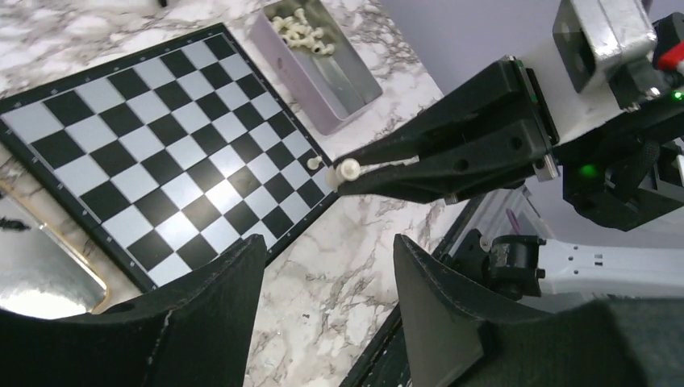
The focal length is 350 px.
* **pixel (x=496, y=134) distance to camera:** 201 millimeters
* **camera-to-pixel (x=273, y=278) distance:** 425 millimeters
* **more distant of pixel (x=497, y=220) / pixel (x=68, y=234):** pixel (x=497, y=220)
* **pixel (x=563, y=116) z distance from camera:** 197 millimeters
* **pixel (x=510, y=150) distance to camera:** 197 millimeters
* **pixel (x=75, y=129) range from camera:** 342 millimeters
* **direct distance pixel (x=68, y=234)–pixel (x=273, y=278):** 210 millimeters
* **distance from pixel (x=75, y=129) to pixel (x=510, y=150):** 391 millimeters
